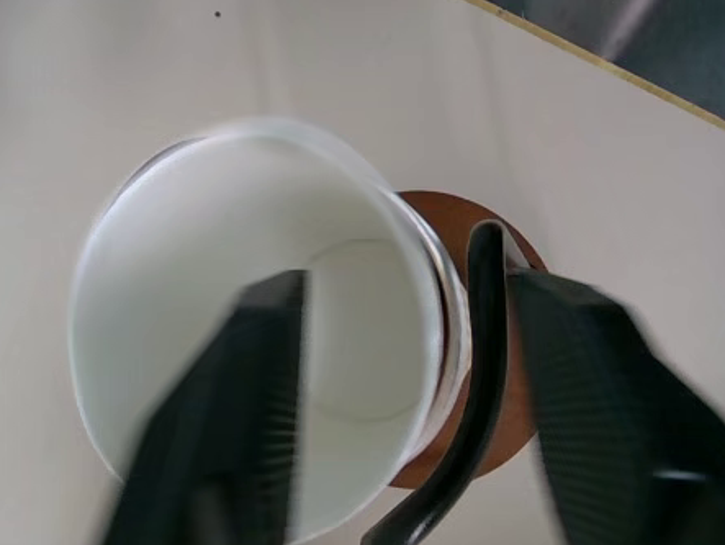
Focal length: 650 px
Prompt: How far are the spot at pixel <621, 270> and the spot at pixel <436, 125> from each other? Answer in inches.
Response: 3.3

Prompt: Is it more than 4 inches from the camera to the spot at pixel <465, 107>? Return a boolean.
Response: True

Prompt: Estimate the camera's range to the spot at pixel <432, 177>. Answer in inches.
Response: 9.6

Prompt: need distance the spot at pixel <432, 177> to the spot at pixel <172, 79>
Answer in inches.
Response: 5.0

